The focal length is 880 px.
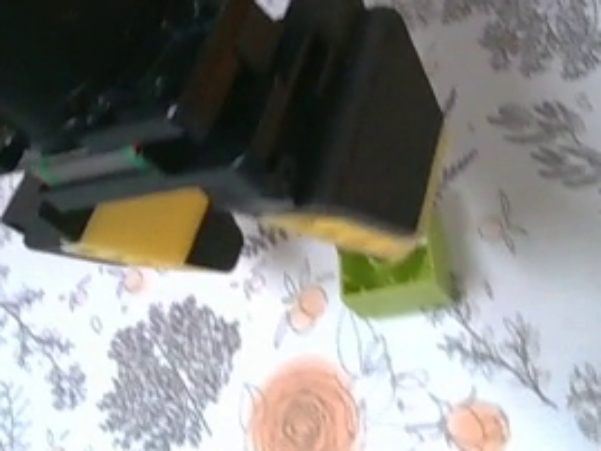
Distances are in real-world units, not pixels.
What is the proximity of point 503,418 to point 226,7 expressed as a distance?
154 mm

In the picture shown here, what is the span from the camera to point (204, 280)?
0.34m

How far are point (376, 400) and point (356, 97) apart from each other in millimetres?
125

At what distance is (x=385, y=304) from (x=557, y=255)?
0.06m

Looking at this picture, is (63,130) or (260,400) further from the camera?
(260,400)

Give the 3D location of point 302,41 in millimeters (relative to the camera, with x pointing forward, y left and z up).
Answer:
(195, 0, 42)

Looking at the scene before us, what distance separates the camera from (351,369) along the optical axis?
297 mm

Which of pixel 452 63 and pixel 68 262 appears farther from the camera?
pixel 68 262

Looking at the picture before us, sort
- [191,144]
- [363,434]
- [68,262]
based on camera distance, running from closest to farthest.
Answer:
1. [191,144]
2. [363,434]
3. [68,262]

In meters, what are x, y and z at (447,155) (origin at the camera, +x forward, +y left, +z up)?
(0.315, -0.052, 0.026)

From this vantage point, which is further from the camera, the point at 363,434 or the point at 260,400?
the point at 260,400

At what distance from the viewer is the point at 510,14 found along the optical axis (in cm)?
32.8

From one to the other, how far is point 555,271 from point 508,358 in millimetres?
31

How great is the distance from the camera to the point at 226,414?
1.019 feet

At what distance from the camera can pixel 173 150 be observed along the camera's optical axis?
0.19m

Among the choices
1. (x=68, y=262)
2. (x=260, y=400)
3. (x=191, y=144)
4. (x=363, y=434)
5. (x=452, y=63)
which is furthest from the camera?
(x=68, y=262)

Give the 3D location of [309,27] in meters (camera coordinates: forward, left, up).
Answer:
(0.198, -0.002, 0.045)

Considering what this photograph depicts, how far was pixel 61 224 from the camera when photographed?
0.24 metres

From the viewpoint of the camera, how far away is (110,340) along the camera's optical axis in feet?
1.13

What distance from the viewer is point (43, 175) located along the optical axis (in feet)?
0.69

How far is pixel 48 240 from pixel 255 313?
9.6 cm

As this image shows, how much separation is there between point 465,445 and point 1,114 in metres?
0.17

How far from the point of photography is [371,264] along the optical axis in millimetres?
287
